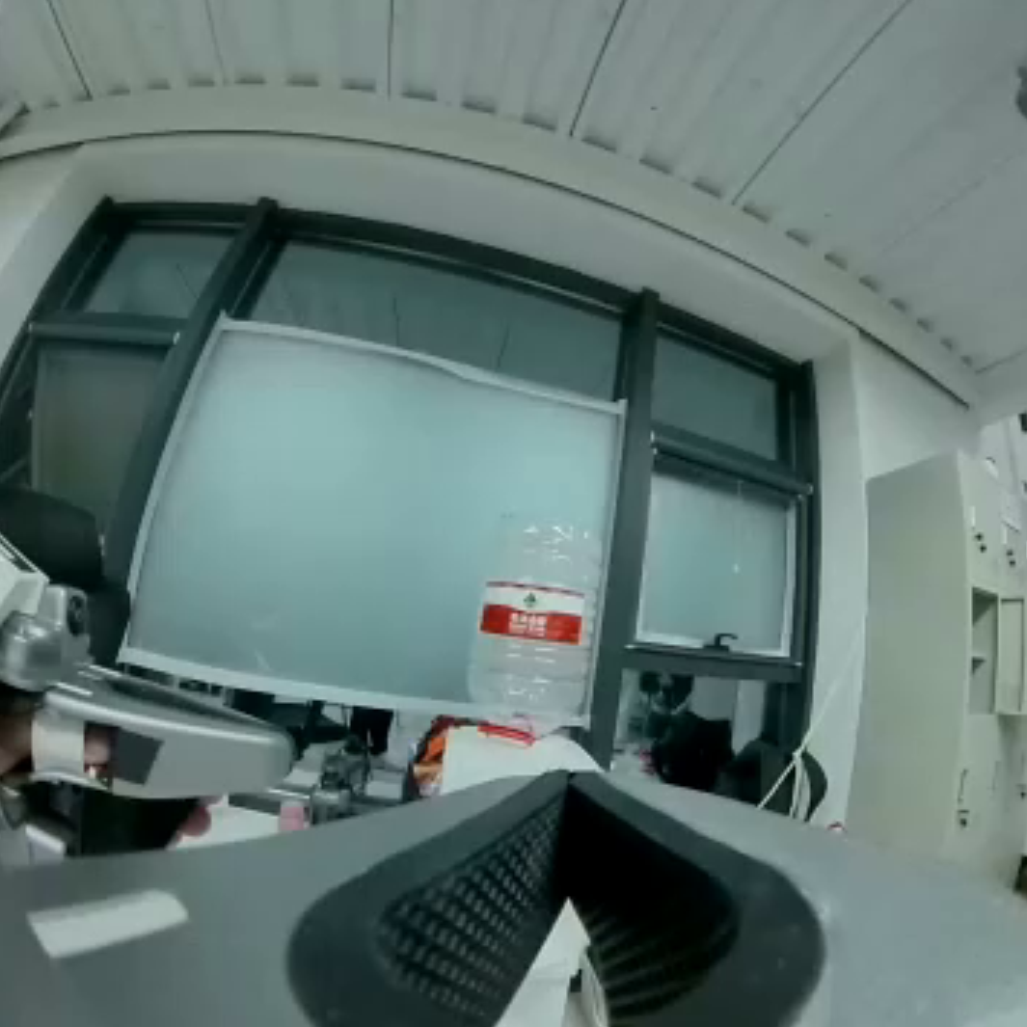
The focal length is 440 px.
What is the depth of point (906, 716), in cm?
121.4
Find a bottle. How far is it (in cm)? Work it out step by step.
Position in the image: (527, 666)
Endpoints: (523, 720), (548, 522)
Apparent size = sqrt((548 - 523)^2 + (720 - 522)^2) = 200 px
Physical size ≈ 36.9 cm
Depth = focal length * physical size / apparent size = 440 * 36.9 / 200 = 81.2 cm
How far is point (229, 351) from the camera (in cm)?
123.8
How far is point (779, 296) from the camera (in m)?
1.577
